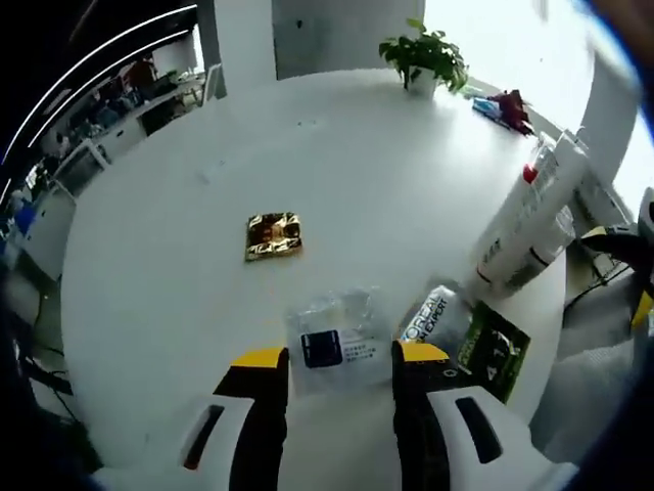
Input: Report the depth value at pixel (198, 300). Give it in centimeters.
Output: 19.2
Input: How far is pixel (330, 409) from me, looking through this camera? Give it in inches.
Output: 5.5
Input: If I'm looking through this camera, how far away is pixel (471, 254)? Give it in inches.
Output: 8.9
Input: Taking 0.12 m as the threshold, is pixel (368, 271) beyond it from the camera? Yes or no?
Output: yes
